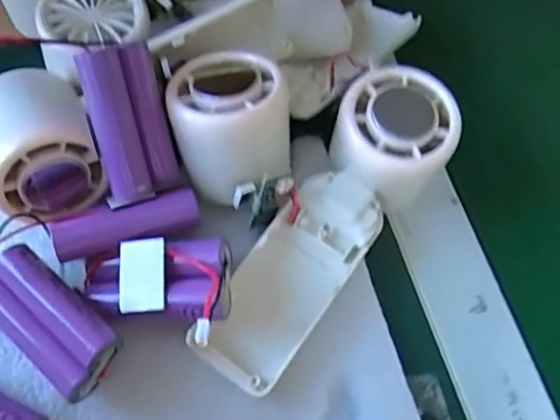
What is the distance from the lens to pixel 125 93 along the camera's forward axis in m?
0.265

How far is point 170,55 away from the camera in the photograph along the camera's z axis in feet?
0.932

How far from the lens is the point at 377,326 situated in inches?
11.15

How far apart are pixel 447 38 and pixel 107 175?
350 mm

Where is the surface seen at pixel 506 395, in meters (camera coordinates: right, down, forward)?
(0.106, 0.087, 0.289)

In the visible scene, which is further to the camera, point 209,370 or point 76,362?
point 209,370

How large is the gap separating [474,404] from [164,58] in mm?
217

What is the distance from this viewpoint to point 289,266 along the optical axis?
11.14 inches

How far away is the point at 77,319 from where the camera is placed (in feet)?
0.809

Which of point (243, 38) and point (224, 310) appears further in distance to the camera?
point (243, 38)

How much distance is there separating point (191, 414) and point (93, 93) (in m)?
0.146

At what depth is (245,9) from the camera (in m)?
0.287

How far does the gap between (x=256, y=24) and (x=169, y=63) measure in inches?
1.85

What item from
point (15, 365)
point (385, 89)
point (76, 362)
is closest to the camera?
point (76, 362)

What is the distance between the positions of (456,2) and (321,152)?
0.262m

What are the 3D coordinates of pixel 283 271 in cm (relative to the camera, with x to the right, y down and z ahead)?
(0.2, 2.9, 28.1)

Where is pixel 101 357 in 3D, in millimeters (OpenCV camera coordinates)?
(-72, 59, 239)

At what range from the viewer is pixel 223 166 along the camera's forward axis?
0.891 ft

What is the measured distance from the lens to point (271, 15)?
0.295 m

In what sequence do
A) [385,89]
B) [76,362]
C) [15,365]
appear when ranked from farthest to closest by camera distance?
[385,89]
[15,365]
[76,362]

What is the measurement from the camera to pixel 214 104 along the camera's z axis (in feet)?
0.855

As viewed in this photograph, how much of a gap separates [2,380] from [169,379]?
0.075m

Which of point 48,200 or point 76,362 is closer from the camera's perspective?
point 76,362
